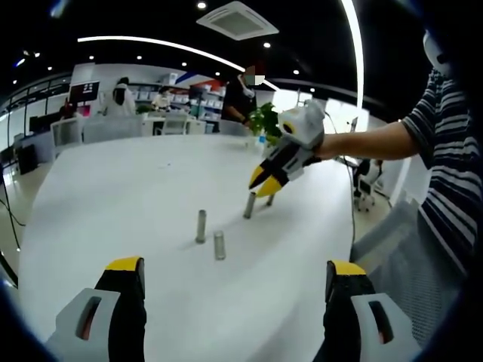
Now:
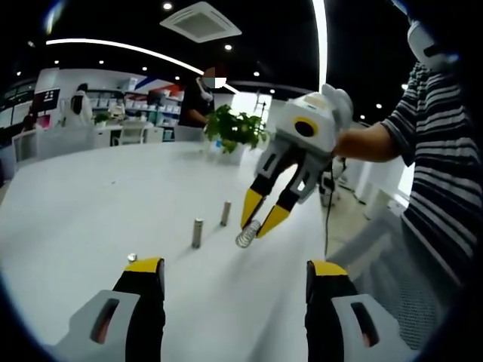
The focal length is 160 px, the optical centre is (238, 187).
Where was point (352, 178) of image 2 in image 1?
[388, 184]
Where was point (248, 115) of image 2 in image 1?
hidden
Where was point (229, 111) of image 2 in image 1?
[273, 108]
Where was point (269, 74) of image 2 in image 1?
[308, 73]
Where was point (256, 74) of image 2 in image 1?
[296, 72]
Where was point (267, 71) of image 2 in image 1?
[306, 69]
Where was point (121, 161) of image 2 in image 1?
[171, 148]
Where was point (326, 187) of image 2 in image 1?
[362, 191]
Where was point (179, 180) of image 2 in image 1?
[228, 167]
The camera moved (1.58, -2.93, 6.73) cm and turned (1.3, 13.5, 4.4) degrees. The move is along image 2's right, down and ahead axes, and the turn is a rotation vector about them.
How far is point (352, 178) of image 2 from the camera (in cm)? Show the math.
Same point in image 1: (388, 184)
Lens distortion: too large to triangulate
Depth ≈ 424.5 cm
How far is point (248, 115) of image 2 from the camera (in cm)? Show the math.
Same point in image 1: hidden, so can't triangulate
Depth ≈ 83.9 cm
